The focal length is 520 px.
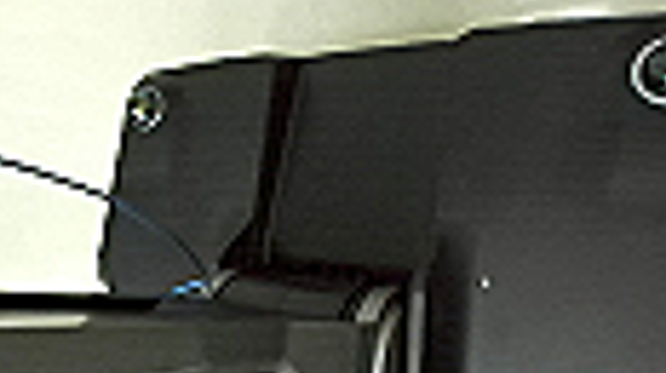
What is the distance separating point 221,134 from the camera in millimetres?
584

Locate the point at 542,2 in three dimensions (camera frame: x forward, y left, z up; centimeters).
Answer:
(70.9, -28.6, 25.1)

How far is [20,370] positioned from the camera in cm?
18.7

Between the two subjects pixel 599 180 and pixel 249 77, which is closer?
pixel 599 180

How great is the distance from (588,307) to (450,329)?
0.10m

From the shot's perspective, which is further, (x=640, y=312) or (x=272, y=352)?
(x=640, y=312)

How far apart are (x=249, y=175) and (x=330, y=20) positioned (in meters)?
0.41

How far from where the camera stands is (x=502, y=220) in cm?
42.0

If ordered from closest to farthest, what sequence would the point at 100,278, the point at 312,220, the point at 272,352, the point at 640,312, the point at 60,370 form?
the point at 60,370 < the point at 272,352 < the point at 640,312 < the point at 312,220 < the point at 100,278

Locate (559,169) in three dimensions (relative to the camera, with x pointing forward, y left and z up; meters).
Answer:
(0.411, -0.180, 0.014)

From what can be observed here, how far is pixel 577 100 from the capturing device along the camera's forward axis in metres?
0.41

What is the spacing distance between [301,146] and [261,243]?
4.60 inches

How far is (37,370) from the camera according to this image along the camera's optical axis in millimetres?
192

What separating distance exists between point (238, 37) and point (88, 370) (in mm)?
805

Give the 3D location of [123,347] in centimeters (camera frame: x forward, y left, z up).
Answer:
(22.0, 9.0, -6.9)

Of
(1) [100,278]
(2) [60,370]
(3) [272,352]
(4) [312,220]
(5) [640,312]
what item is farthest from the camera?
(1) [100,278]

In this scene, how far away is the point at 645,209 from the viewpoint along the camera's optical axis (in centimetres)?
38.4

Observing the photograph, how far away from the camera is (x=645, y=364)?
36.7cm

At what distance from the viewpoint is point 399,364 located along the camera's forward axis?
1.289 feet

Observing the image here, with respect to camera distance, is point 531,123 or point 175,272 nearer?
point 531,123

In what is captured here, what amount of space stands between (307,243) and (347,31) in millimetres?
431

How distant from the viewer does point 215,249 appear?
1.802 feet

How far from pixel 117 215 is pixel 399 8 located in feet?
1.66
